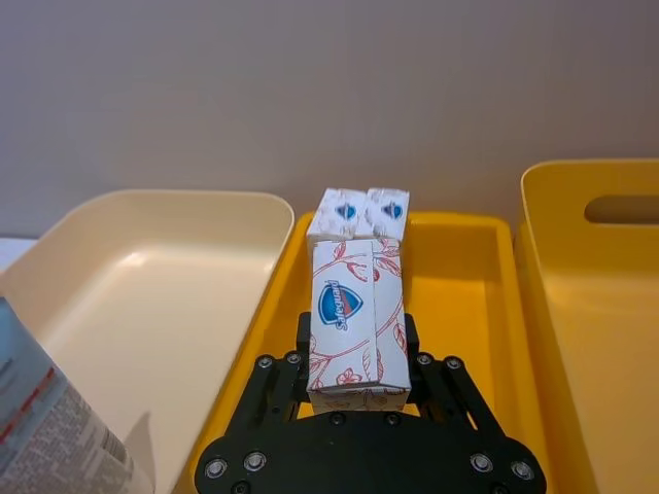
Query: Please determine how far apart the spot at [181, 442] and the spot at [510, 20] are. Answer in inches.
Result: 14.7 inches
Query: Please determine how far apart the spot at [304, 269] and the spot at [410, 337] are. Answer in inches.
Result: 8.0 inches
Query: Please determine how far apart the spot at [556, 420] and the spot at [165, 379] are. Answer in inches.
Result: 11.5 inches
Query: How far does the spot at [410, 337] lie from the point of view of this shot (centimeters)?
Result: 15.2 centimeters
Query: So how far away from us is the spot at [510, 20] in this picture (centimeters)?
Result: 26.0 centimeters
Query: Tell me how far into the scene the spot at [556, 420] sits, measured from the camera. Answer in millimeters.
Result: 194 millimeters
